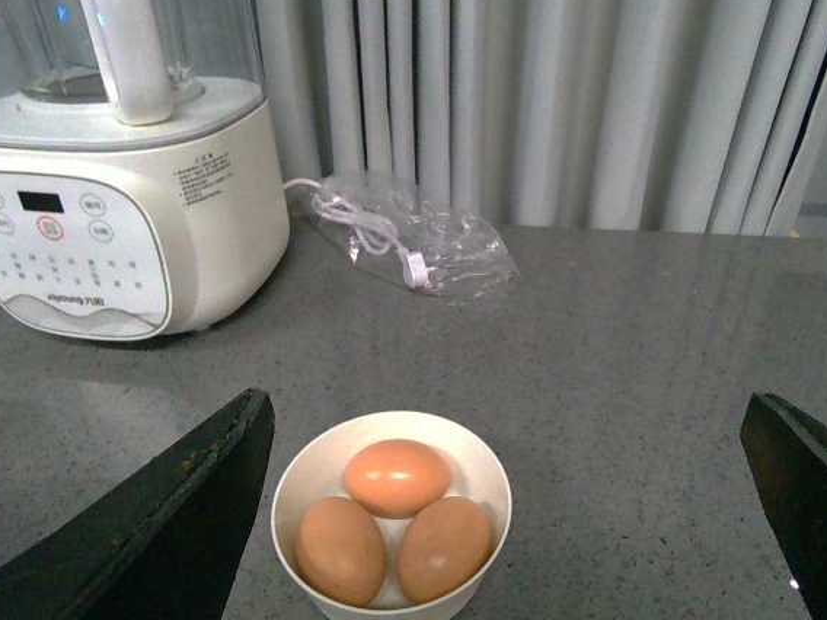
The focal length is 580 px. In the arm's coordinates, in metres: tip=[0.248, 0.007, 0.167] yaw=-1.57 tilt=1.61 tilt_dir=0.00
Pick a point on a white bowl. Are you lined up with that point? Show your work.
White bowl: at (283, 505)
Going straight down, the gripper lands: below the image
Error right in the image ≈ -0.094 m
Error up in the image ≈ 0.123 m
Image right, in the arm's axes = (cos(yaw), sin(yaw)) = (cos(-1.57), sin(-1.57)) = (0.001, -1.000)
Image up, in the arm's axes = (-sin(yaw), cos(yaw)) = (1.000, 0.001)
Move = error right * image right + error up * image up = -0.094 * (0.001, -1.000) + 0.123 * (1.000, 0.001) = (0.123, 0.094) m
New position = tip + move = (0.248, 0.007) + (0.123, 0.094) = (0.371, 0.101) m
Distance to move = sqrt(0.123^2 + 0.094^2) = 0.155 m
Lined up (within 0.02 m)? 0.155 >= 0.02, so no
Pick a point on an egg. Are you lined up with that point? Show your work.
Egg: at (399, 475)
Going straight down, the gripper lands: below the image
Error right in the image ≈ -0.038 m
Error up in the image ≈ 0.144 m
Image right, in the arm's axes = (cos(yaw), sin(yaw)) = (cos(-1.57), sin(-1.57)) = (0.001, -1.000)
Image up, in the arm's axes = (-sin(yaw), cos(yaw)) = (1.000, 0.001)
Move = error right * image right + error up * image up = -0.038 * (0.001, -1.000) + 0.144 * (1.000, 0.001) = (0.144, 0.038) m
New position = tip + move = (0.248, 0.007) + (0.144, 0.038) = (0.392, 0.045) m
Distance to move = sqrt(0.144^2 + 0.038^2) = 0.149 m
Lined up (within 0.02 m)? 0.149 >= 0.02, so no
